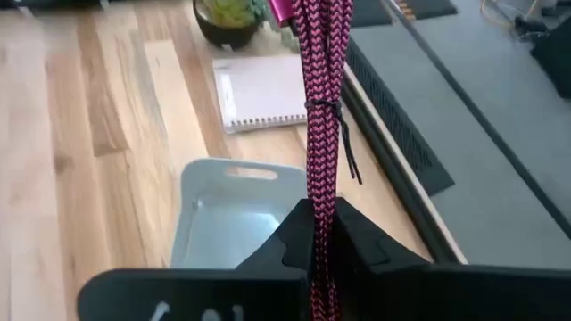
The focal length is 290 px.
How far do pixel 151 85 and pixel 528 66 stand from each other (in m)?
2.60

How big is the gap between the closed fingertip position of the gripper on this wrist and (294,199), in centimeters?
22.8

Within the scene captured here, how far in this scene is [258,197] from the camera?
34.5 cm

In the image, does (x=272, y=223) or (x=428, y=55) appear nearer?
(x=272, y=223)

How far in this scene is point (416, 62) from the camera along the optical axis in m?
1.87

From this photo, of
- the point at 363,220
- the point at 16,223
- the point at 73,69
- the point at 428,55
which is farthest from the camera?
the point at 428,55

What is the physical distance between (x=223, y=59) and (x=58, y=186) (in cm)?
28.0

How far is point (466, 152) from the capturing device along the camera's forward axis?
1586 millimetres

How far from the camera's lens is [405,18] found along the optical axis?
2077mm

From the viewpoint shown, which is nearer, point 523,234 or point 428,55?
point 523,234

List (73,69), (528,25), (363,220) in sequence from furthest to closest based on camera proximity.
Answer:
(528,25)
(73,69)
(363,220)

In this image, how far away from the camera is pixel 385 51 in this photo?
1863mm

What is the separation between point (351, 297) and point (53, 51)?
53.5 centimetres

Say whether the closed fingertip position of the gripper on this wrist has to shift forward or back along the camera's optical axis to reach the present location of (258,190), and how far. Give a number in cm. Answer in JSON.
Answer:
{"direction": "forward", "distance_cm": 22.7}

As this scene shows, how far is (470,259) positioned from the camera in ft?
4.24

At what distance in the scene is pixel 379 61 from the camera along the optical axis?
180.7 cm

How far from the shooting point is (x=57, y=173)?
13.38 inches

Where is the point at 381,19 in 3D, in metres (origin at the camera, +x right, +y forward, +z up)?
(0.647, 2.016, 1.002)

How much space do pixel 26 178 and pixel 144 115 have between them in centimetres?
14.9

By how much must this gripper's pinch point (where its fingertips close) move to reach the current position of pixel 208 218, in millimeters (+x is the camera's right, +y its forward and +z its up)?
(-107, 233, -48)

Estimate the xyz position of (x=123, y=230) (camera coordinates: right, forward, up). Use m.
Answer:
(-0.188, 0.324, -0.078)

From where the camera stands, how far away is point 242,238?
13.38 inches

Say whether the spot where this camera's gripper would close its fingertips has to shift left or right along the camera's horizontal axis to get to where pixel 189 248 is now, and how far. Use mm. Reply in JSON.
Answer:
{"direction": "left", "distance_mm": 123}

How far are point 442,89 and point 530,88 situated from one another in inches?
27.60

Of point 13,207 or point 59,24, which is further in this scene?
point 59,24

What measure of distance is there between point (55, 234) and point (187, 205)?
149 mm

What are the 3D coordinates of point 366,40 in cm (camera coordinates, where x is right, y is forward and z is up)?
(50.3, 188.0, 79.2)
